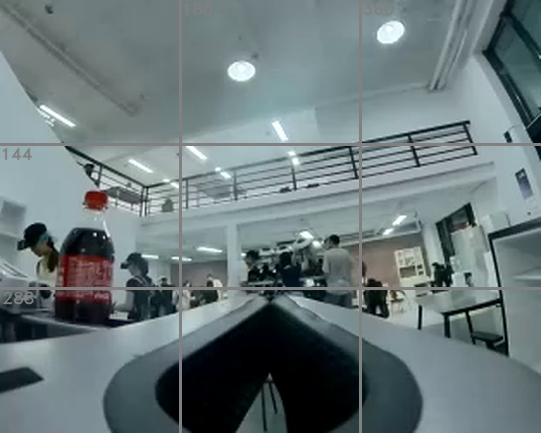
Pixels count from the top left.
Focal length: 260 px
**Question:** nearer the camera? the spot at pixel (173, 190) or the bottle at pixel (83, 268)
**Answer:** the bottle at pixel (83, 268)

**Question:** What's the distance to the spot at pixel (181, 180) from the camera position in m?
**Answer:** 6.57 m

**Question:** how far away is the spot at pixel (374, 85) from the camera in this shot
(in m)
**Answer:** 5.03 m

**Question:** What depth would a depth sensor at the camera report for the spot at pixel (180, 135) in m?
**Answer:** 6.05 m

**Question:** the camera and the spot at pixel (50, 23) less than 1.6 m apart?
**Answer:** no

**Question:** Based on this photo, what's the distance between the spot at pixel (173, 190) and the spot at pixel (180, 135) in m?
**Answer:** 1.46 m

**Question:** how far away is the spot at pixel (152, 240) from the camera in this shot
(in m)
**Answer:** 6.41 m

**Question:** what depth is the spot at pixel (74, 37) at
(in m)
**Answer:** 3.38 m

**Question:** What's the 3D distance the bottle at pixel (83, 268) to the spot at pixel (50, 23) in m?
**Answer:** 5.75 m

